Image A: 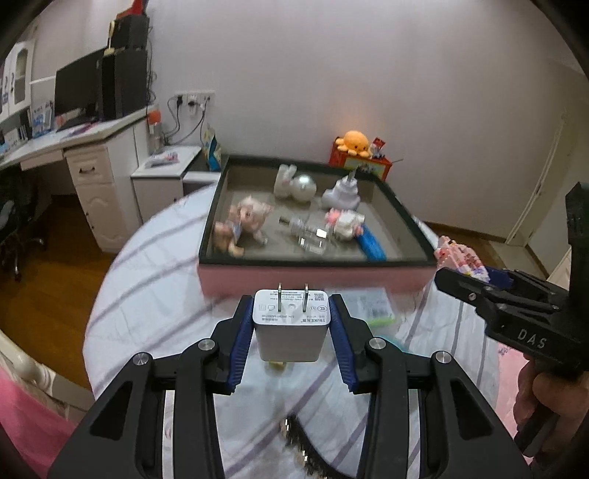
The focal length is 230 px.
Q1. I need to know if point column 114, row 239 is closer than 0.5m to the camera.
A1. no

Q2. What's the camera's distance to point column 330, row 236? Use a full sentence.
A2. Point column 330, row 236 appears at a camera distance of 0.322m.

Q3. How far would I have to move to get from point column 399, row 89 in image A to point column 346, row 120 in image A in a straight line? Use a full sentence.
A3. distance from point column 399, row 89 in image A to point column 346, row 120 in image A is roughly 0.417m

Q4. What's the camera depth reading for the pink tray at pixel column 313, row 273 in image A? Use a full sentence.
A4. From the lens, the pink tray at pixel column 313, row 273 in image A is about 0.214m away.

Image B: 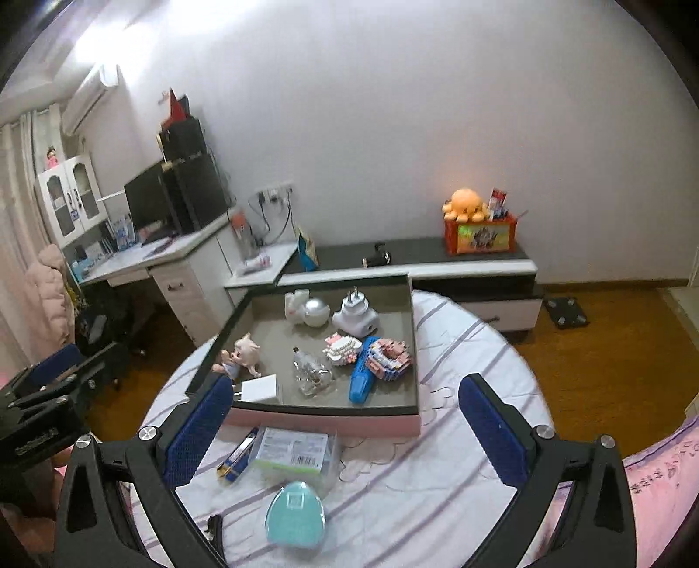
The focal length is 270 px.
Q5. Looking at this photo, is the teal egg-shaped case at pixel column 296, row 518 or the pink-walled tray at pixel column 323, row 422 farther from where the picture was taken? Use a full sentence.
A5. Between the pink-walled tray at pixel column 323, row 422 and the teal egg-shaped case at pixel column 296, row 518, the one that lies farther from the camera is the pink-walled tray.

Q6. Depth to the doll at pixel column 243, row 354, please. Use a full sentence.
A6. The doll at pixel column 243, row 354 has a depth from the camera of 0.347m.

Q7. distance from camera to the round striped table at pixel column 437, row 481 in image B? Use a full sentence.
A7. The camera sees the round striped table at pixel column 437, row 481 in image B at a depth of 0.202m.

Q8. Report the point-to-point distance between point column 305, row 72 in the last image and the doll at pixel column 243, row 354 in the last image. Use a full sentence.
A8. The 3D distance between point column 305, row 72 in the last image and the doll at pixel column 243, row 354 in the last image comes to 1.283m.

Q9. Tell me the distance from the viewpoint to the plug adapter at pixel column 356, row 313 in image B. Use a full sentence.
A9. The range from the camera to the plug adapter at pixel column 356, row 313 in image B is 0.365m.

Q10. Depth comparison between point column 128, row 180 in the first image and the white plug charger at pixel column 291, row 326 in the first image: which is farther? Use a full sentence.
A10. Of point column 128, row 180 in the first image and the white plug charger at pixel column 291, row 326 in the first image, the more remote from the camera is point column 128, row 180 in the first image.

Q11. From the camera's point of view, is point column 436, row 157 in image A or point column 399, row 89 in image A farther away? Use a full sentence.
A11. Comparing point column 399, row 89 in image A with point column 436, row 157 in image A, the object at greater depth is point column 436, row 157 in image A.

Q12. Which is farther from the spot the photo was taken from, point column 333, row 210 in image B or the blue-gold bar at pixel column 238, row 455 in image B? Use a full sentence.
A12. Depth comparison of point column 333, row 210 in image B and the blue-gold bar at pixel column 238, row 455 in image B: the farther is point column 333, row 210 in image B.

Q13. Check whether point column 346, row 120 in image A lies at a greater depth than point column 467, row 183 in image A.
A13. no

